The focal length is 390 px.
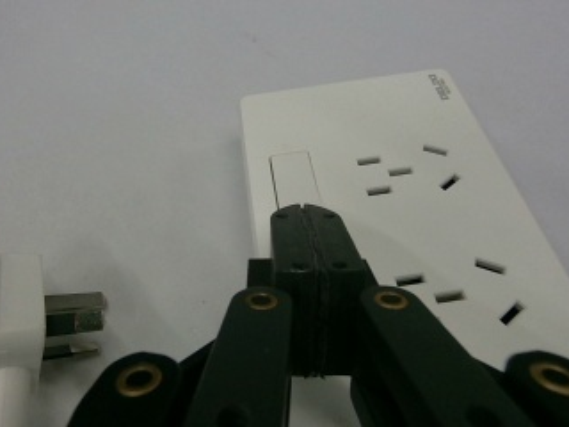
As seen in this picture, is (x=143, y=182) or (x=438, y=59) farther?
(x=438, y=59)

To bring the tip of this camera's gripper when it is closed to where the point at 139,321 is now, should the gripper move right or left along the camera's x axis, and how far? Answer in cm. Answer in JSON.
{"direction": "left", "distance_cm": 5.4}

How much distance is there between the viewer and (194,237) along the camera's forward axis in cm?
14.7

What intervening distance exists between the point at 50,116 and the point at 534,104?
0.753 ft

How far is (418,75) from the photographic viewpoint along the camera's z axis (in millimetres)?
155

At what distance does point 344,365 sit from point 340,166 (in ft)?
0.233

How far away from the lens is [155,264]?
0.466ft

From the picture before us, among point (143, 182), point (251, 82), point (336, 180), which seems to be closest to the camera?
point (336, 180)

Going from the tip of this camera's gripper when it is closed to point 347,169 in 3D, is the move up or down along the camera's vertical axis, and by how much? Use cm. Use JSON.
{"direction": "up", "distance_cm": 2.1}

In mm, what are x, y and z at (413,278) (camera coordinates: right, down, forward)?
(36, 18, 110)

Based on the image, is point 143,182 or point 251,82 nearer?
point 143,182

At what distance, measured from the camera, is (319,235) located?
8.6cm

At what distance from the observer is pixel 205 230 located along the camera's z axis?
14.9 centimetres

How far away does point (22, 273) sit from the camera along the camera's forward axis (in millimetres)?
109

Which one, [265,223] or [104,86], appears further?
[104,86]

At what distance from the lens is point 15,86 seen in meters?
0.202

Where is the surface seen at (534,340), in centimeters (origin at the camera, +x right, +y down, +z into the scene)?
(6.3, 3.2, 10.0)

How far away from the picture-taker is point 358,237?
0.385 ft

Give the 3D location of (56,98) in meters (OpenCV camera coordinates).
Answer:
(-0.119, -0.060, 0.195)

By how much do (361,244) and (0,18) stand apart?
0.275 meters

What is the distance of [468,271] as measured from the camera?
110mm

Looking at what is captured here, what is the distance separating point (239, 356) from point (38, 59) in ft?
0.768

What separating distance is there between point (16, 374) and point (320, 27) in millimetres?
209

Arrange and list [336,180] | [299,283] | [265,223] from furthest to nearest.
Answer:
[336,180]
[265,223]
[299,283]

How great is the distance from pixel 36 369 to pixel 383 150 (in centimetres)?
12.5

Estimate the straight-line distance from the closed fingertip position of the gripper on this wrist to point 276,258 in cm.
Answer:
3.4

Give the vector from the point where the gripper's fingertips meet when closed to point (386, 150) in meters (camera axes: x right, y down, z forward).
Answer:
(0.031, -0.028, 0.022)
